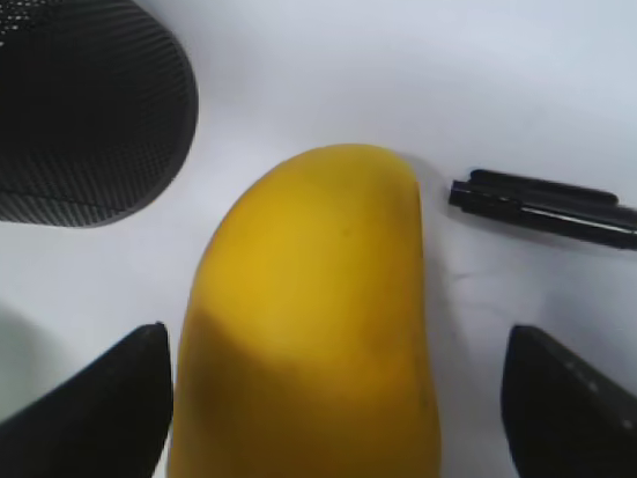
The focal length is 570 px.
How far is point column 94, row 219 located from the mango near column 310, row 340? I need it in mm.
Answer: 104 mm
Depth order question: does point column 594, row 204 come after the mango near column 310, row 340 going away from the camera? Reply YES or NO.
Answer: YES
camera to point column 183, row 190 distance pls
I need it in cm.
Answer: 19.0 cm
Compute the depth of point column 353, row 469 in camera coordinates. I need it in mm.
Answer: 99 mm
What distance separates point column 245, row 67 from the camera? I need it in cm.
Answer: 18.6 cm
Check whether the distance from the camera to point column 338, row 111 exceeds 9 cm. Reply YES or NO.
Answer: YES
